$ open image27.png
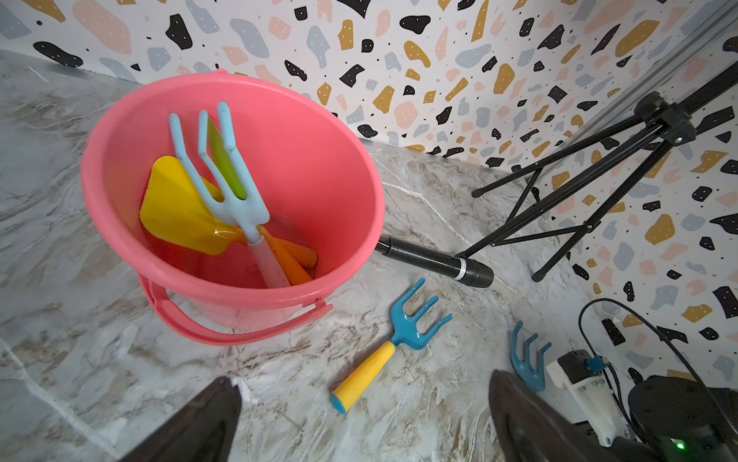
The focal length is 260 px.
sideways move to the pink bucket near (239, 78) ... left by 115mm
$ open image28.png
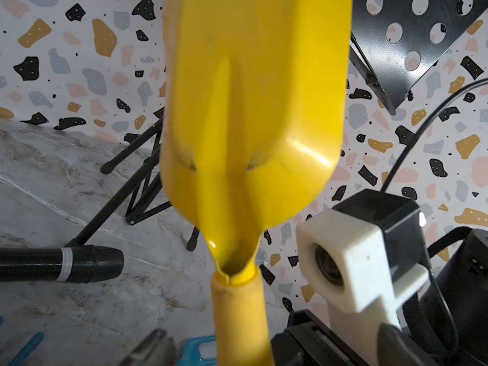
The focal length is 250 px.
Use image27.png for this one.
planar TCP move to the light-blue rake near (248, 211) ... left by 109mm and up by 1mm
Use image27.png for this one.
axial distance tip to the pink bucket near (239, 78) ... 214mm
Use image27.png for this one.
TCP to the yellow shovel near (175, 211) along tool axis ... 151mm
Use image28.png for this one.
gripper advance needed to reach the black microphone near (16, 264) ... 144mm
